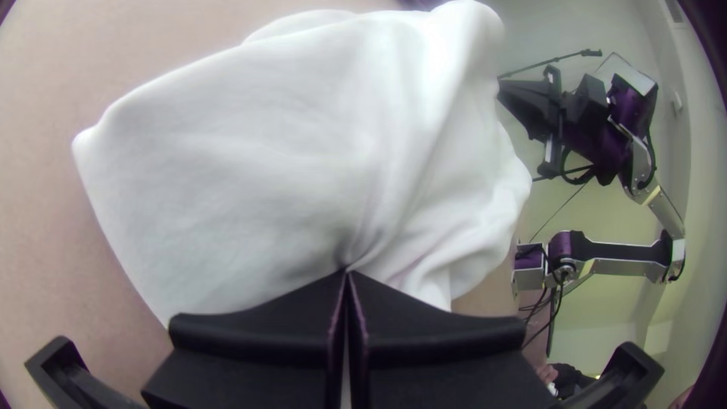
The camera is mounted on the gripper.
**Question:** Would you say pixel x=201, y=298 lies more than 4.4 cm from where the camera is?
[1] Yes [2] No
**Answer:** 1

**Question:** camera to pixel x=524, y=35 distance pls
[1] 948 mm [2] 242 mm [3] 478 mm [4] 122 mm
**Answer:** 1

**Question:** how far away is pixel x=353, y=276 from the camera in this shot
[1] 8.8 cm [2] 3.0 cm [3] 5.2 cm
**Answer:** 1

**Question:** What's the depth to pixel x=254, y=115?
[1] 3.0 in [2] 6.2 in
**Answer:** 1

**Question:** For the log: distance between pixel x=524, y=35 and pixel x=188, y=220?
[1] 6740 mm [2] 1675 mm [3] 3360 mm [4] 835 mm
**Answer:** 2

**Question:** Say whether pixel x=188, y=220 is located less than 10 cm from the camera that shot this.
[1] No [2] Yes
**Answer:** 2

